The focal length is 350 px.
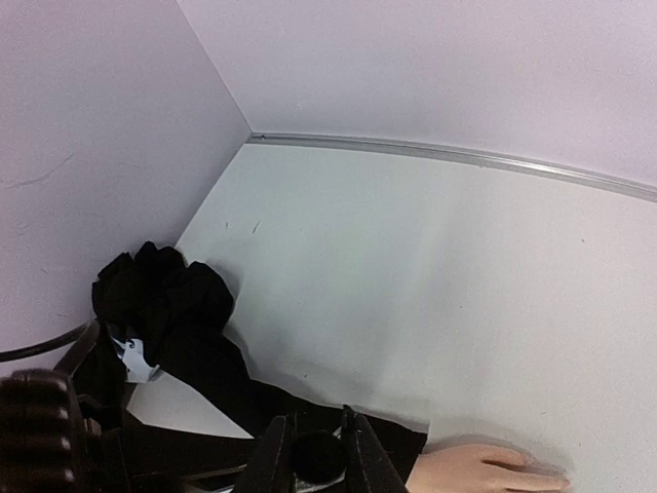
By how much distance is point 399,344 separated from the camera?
0.395 meters

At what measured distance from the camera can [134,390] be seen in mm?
468

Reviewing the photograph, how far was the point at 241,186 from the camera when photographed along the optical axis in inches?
25.20

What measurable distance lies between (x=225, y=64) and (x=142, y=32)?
0.587 feet

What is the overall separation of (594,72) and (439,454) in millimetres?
484

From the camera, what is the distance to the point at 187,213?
25.50 inches

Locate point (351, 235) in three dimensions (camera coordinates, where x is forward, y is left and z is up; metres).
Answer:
(0.501, -0.044, 0.016)

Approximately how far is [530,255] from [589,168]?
21.0 centimetres

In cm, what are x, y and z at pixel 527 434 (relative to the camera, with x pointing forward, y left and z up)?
(29.1, -21.6, -19.6)

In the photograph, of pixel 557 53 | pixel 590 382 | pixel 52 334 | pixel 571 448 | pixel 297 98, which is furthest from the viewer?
pixel 297 98

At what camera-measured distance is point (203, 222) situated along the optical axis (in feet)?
2.040

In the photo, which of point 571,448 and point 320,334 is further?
point 320,334

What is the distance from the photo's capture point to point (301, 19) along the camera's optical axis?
0.458m

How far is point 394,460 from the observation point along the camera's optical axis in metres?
0.295

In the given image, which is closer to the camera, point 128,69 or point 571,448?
point 571,448

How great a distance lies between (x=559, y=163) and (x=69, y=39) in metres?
0.772

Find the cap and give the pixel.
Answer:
[321, 460]

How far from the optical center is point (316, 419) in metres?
0.347
